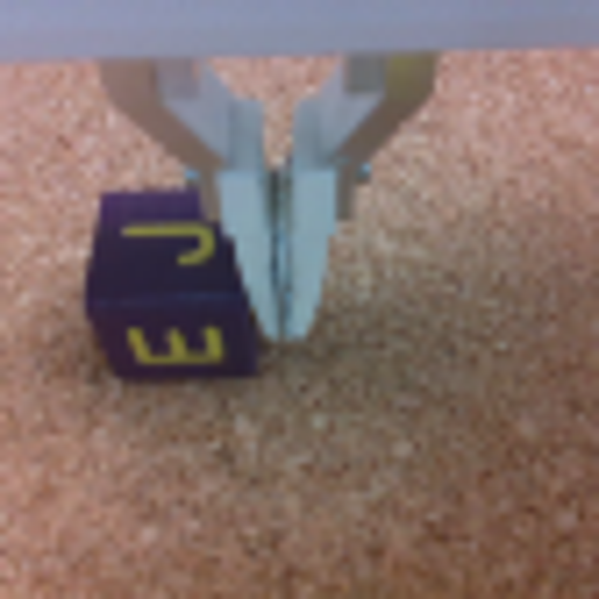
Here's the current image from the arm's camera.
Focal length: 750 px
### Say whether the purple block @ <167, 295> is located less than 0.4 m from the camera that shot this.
Yes.

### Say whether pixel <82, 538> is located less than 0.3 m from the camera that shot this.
Yes.

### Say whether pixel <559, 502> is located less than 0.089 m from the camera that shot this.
No.

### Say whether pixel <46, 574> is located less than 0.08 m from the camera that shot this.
No.

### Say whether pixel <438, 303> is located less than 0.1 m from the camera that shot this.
No.

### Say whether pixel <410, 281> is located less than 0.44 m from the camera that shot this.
Yes.

